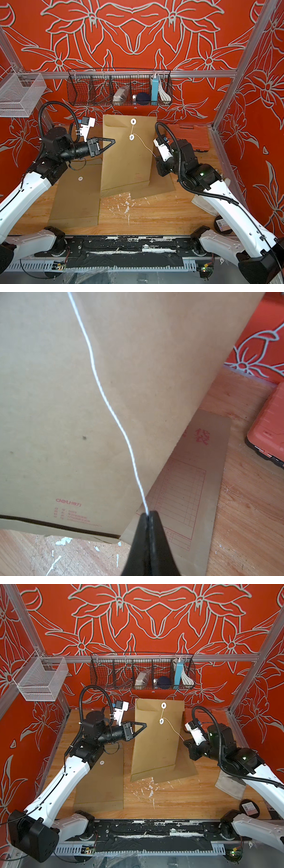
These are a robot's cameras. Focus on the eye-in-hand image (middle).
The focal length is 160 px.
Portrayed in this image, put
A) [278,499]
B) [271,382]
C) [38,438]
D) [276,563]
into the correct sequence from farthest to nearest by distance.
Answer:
[271,382]
[278,499]
[276,563]
[38,438]

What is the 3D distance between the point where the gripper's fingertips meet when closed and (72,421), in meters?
0.08

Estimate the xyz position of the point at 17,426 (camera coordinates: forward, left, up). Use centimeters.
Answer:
(11.5, 8.6, 0.5)

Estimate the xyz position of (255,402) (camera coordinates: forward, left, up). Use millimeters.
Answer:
(434, -324, 83)

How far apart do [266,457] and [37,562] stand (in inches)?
20.53

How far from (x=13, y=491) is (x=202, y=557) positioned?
0.32 meters

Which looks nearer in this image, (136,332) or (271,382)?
(136,332)

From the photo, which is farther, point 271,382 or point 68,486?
point 271,382

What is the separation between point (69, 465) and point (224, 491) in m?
0.33

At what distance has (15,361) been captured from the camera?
0.305ft

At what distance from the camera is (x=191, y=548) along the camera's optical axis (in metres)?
0.31

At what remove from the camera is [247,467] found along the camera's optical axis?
1.185 feet

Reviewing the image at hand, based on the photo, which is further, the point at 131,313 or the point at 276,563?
the point at 276,563

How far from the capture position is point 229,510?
1.075 feet

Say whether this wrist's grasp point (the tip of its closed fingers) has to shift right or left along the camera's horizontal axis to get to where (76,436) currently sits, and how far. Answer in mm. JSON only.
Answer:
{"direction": "left", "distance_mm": 55}

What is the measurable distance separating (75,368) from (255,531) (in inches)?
15.84

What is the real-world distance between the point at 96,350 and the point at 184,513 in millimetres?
335

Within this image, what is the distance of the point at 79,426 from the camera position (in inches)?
4.72

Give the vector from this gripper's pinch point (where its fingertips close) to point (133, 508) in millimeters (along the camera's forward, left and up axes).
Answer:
(80, 14, -27)

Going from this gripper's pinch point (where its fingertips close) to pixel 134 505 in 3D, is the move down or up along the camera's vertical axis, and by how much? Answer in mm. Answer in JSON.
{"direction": "down", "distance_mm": 22}

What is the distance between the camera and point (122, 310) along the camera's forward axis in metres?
0.08

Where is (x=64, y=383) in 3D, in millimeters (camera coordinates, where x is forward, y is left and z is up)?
(101, 48, 29)

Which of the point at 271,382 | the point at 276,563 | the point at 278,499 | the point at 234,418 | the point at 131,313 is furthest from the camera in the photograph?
the point at 271,382

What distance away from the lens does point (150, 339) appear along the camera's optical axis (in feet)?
0.30

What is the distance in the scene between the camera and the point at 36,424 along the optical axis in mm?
115

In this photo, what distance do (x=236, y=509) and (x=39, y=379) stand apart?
39.0 cm

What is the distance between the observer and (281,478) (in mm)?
343
